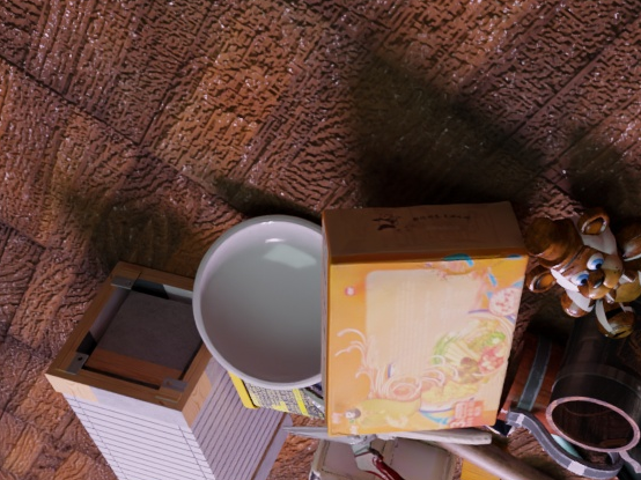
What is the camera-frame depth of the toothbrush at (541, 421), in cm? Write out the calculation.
Opposite edges: (542, 376), (580, 457)
Real span parallel to the image plane ≈ 8.6 cm
Span in the image = √((580 - 542)² + (457 - 376)²) = 89 px
Focal length ≈ 1060 px
Distance from the camera = focal length · real span / span in the image = 1060 · 8.6 / 89 = 102.4 cm
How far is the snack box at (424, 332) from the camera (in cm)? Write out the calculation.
Opposite edges: (424, 205), (424, 430)
Real span parallel to the image plane ≈ 17.8 cm
Span in the image = 430 - 205 = 225 px
Distance from the camera = focal length · real span / span in the image = 1060 · 17.8 / 225 = 83.9 cm
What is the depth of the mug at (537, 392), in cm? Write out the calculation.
Opposite edges: (526, 332), (606, 479)
Real span parallel to the image plane ≈ 14.2 cm
Span in the image = √((606 - 526)² + (479 - 332)²) = 167 px
Distance from the camera = focal length · real span / span in the image = 1060 · 14.2 / 167 = 90.1 cm
